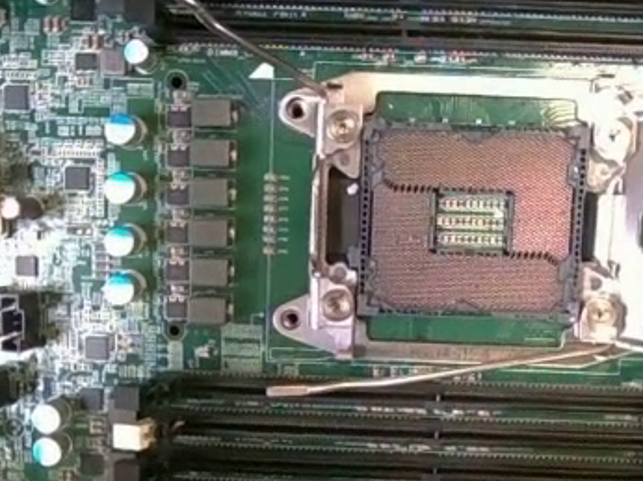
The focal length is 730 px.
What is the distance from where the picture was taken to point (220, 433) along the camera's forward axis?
199 millimetres

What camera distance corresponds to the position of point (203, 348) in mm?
202

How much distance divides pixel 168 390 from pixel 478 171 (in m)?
0.101

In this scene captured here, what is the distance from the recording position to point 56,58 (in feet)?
0.670

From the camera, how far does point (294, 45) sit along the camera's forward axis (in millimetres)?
198

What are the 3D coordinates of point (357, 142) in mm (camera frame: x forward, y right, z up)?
(196, 10, 26)

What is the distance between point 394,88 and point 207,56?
50mm

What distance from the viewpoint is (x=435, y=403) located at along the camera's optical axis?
0.640 feet

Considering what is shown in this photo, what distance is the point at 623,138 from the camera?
0.613 feet

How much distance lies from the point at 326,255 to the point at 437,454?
63 mm

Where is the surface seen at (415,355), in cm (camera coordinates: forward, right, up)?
(19.7, 2.6, -3.1)

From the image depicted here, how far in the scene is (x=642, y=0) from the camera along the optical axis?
189 mm

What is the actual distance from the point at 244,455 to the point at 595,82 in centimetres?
13.6

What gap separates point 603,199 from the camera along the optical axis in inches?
7.42

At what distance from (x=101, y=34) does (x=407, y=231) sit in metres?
0.097

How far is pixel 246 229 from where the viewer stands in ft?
0.658

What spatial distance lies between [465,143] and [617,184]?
4.1 cm

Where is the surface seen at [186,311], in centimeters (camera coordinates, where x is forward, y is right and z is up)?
(20.1, -3.7, -2.0)
